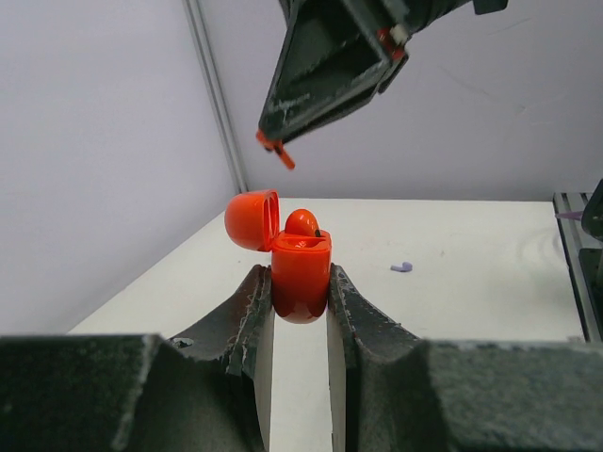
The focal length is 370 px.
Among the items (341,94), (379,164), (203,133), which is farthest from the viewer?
(203,133)

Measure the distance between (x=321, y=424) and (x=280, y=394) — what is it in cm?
5.4

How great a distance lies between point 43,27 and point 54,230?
1.028ft

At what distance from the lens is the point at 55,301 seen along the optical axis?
1.953 ft

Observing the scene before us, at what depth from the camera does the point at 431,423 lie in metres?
0.031

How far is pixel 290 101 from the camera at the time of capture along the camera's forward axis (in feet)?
0.703

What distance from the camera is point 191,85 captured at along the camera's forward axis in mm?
847

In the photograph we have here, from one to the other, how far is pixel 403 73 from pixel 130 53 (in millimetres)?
528

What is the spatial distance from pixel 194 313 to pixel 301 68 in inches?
18.08

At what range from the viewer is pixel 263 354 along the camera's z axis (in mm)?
93

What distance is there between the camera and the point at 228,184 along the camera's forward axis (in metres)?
0.981

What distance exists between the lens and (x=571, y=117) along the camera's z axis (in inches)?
25.21

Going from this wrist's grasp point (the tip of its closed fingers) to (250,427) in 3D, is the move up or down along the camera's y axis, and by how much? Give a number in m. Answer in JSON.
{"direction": "down", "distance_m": 0.023}

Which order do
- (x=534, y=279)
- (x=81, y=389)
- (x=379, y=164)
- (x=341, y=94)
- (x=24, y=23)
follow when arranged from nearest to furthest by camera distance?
(x=81, y=389)
(x=341, y=94)
(x=534, y=279)
(x=24, y=23)
(x=379, y=164)

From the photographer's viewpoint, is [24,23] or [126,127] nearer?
[24,23]

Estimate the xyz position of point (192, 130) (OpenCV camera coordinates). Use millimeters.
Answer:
(-254, -231, 857)

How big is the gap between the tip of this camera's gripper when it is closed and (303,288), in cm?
2.8

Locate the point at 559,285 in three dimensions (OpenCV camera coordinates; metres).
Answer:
(0.340, 0.074, 0.483)

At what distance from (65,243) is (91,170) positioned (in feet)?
0.437

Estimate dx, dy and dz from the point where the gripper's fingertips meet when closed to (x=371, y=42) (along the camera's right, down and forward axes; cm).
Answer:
(3.9, -12.3, 5.6)

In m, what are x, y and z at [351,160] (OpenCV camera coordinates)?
(0.116, -0.160, 0.855)

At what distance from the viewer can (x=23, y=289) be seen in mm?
553

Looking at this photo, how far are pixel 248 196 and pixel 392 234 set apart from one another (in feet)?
1.909

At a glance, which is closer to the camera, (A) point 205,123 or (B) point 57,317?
(B) point 57,317

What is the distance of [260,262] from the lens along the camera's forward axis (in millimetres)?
680

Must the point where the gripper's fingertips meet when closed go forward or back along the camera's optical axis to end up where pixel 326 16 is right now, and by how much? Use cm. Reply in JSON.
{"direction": "forward", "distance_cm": 6.9}

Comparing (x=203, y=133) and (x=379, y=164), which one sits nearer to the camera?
(x=379, y=164)
